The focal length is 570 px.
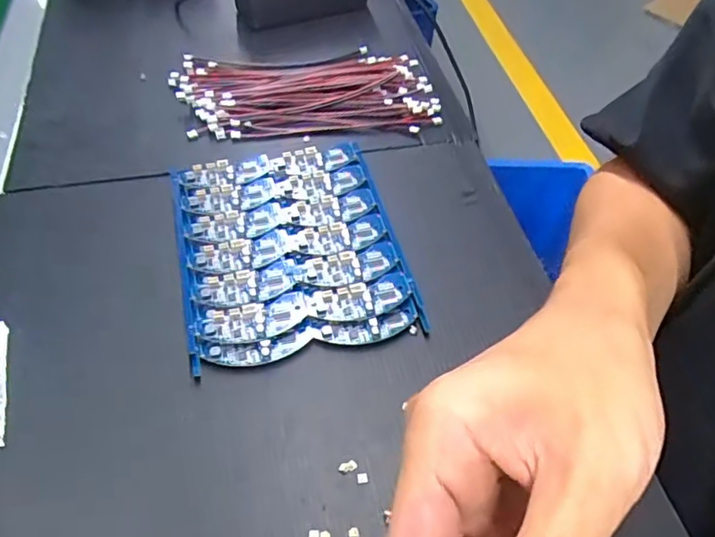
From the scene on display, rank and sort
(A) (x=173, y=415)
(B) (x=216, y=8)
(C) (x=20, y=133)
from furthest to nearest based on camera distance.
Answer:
(B) (x=216, y=8), (C) (x=20, y=133), (A) (x=173, y=415)

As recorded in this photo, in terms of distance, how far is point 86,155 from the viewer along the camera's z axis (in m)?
0.432

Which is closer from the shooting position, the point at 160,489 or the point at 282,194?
the point at 160,489

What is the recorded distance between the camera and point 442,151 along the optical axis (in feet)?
1.516

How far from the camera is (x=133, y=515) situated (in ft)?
0.911

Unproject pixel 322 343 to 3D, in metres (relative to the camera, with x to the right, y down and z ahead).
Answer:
(-0.021, 0.044, 0.337)

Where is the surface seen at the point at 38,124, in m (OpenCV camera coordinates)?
(-0.252, -0.114, 0.451)

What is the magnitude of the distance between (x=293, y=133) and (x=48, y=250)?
0.657 ft

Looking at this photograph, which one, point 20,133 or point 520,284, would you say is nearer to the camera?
point 520,284

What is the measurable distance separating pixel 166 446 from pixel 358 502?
0.105 meters

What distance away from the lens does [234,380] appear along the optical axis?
32.2 centimetres

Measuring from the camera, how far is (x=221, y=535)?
0.275 metres

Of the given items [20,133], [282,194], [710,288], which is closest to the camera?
[710,288]

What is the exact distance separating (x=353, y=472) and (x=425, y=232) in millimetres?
171

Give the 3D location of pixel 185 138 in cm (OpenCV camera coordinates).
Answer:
(-13.5, -10.2, 44.8)

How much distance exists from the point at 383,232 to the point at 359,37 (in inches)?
12.86

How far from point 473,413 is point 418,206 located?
27.1 cm

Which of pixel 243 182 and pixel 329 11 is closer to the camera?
pixel 243 182

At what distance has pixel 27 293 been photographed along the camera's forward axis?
356mm

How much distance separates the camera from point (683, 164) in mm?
290

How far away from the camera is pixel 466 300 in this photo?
1.177 feet

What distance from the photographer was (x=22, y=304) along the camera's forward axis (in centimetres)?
35.0

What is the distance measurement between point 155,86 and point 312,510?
0.375m
